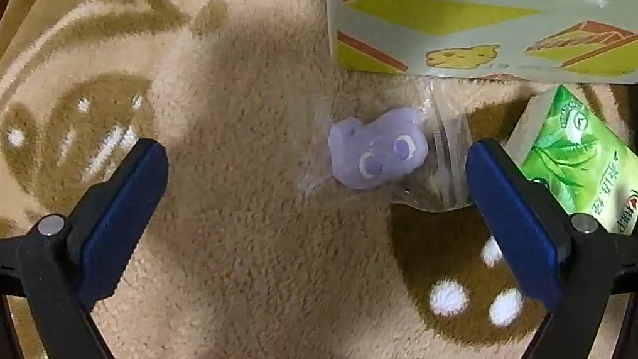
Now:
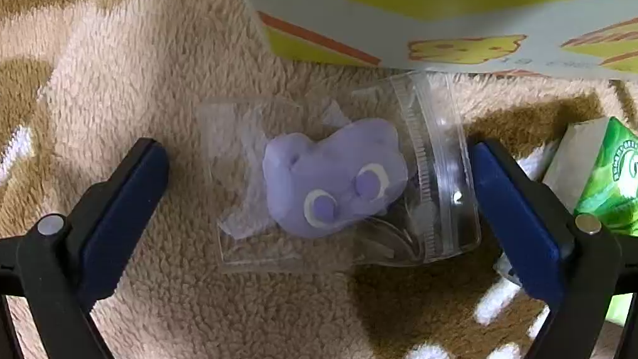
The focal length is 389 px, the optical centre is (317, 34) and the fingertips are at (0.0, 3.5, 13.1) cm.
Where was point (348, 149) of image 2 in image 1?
[388, 126]
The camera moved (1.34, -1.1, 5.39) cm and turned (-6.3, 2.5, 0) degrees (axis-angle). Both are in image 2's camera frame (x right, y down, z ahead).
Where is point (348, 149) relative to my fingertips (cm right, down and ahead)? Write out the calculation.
Match in image 1: (388, 126)
Lens distortion: small
With the camera's turn undone = (388, 126) rotated by (6.3, -2.5, 0) degrees = (369, 81)
Shift in y = 81 − 149 = -68 px
Pixels from centre = 81 − 34 = 47 px
Depth = (focal length × move down − pixels from centre × move ahead) ÷ shift = (389 × (-1.1) − 47 × 5.39) ÷ (-68) = (-427.9 − 253.33) ÷ (-68) = -681.23 ÷ (-68) = 10.0 cm
Right of the camera = (x − centre x) × depth ÷ focal length = (348 − 317) × 10.0 ÷ 389 = 0.8 cm
Down from the camera = (y − centre y) × depth ÷ focal length = (149 − 34) × 10.0 ÷ 389 = 3.0 cm
From the fingertips = (right, down, depth) − fingertips = (0.8, 3.0, 10.0) − (0.0, 3.5, 13.1) = (0.8, -0.5, -3.1) cm
Would the fingertips close on that exact spot? maybe
